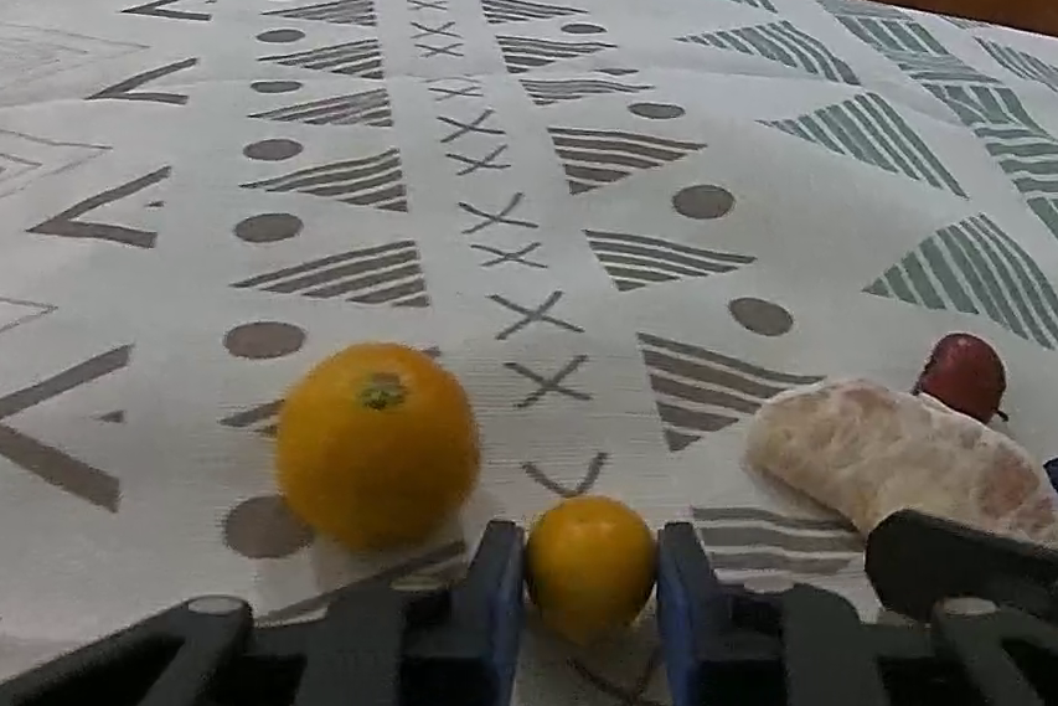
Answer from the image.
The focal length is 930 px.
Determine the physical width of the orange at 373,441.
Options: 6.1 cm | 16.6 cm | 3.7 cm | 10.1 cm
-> 3.7 cm
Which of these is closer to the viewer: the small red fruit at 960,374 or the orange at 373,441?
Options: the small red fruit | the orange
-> the orange
